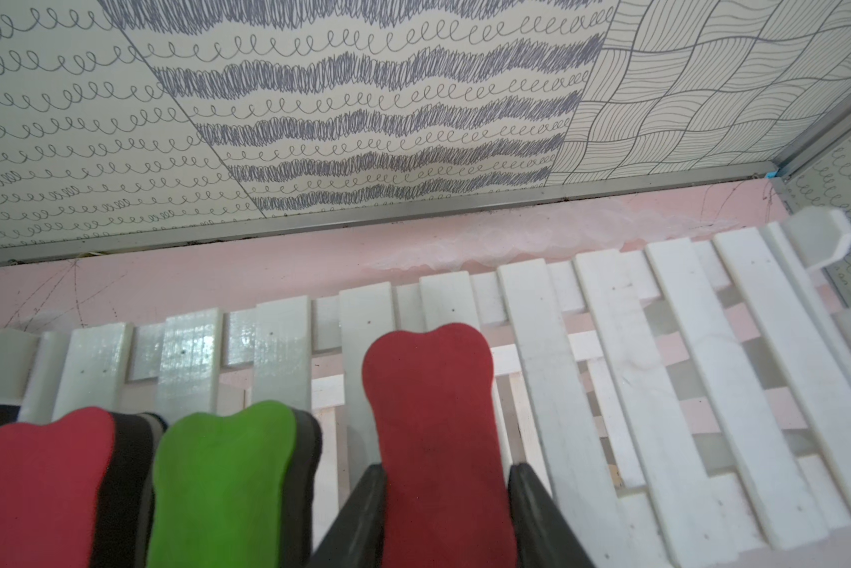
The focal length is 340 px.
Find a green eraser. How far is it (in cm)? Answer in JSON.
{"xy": [223, 484], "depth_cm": 8.5}
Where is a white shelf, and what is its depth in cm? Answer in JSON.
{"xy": [623, 339], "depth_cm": 12.3}
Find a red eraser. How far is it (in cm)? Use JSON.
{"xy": [431, 396], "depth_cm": 9.2}
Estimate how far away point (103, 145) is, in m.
0.347
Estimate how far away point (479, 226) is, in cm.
46.9
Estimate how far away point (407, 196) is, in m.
0.486
